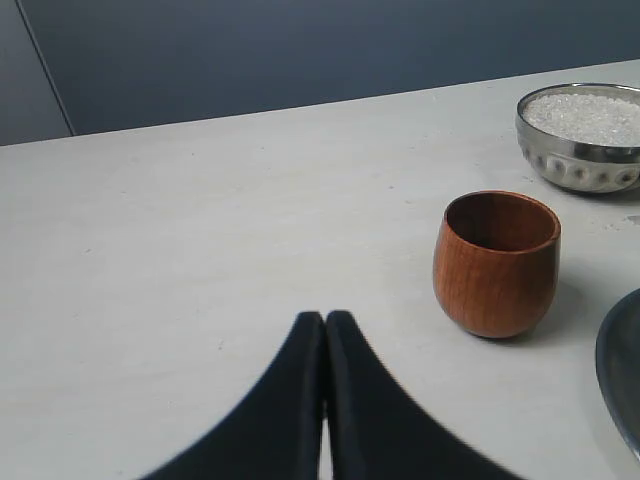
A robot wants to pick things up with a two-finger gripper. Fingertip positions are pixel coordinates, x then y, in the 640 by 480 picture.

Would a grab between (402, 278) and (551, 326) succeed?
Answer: No

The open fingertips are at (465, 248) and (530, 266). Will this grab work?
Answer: No

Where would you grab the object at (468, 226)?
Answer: [[423, 246], [574, 271]]

